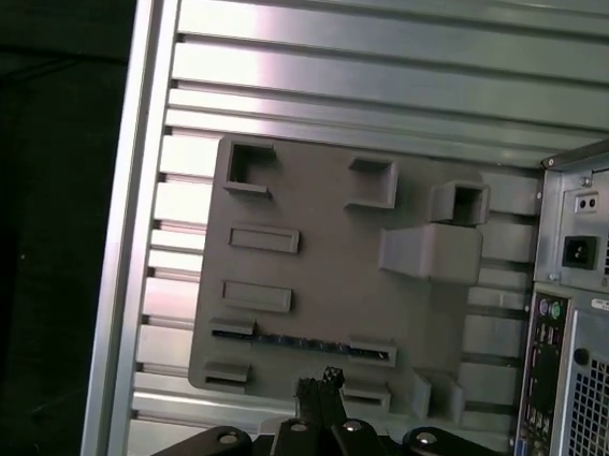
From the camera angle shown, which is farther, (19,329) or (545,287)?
(19,329)

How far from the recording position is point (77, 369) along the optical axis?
111.3cm

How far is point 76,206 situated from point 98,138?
0.194 meters

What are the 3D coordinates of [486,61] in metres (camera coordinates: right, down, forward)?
(0.152, -0.140, 0.361)

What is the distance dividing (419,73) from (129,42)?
3.462 feet

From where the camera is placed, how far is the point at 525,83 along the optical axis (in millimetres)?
362

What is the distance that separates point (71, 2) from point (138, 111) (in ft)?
3.596

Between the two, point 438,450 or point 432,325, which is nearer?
point 438,450

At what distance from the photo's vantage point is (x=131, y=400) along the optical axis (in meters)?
0.347

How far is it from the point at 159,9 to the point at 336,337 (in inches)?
12.35

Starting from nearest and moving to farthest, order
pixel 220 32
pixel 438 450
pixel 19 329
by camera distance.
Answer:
pixel 438 450 < pixel 220 32 < pixel 19 329

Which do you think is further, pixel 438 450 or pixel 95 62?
pixel 95 62

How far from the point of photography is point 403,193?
1.151ft

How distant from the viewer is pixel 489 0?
363 mm

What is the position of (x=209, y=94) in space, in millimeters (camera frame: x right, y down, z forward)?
(-79, -112, 356)

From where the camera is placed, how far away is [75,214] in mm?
1132

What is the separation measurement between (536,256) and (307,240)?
18.6cm

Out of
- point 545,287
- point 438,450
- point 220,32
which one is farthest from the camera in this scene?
point 220,32

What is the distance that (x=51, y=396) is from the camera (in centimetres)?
110.9

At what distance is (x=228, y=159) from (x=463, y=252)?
0.177 metres

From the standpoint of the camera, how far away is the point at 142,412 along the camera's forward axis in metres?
0.348

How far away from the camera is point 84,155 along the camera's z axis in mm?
1138

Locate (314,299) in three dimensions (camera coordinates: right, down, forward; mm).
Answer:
(8, 58, 345)
